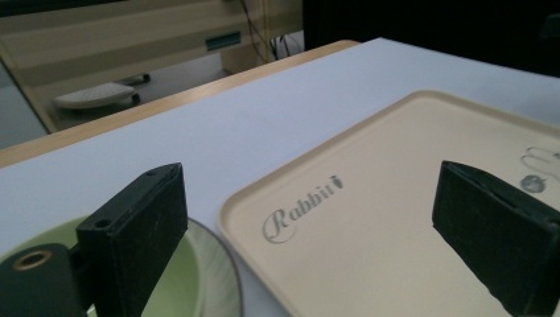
Work out how far point <363, 177> is from the camera's viewpoint. Use mm. 297
How far is point <239, 42> away from point <98, 200>? Use mm. 1398
How far into the scene is point <387, 255>, counting from the camera? Use mm. 225
Please tell me the depth of point <89, 161> as seen from the camera. Use mm. 335
how about point <200, 42>, is it farther than 2400 millimeters from the camera
Return a boolean. false
Any idea how far point <363, 177> is from point <200, 42>? Use mm. 1325
Between point <135, 173> and point <89, 161>, what's the distance? Use mm. 68
